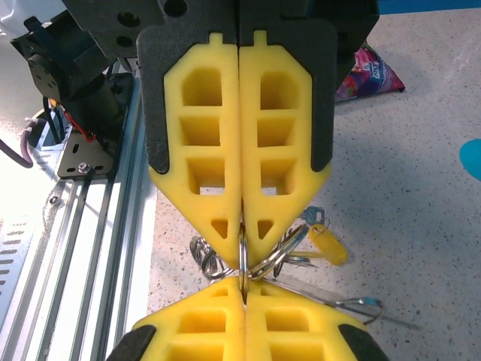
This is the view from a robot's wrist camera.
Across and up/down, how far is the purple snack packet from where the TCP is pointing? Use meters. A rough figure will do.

right by 0.18 m, then up by 0.02 m

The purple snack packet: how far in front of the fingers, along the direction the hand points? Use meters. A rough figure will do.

0.38 m

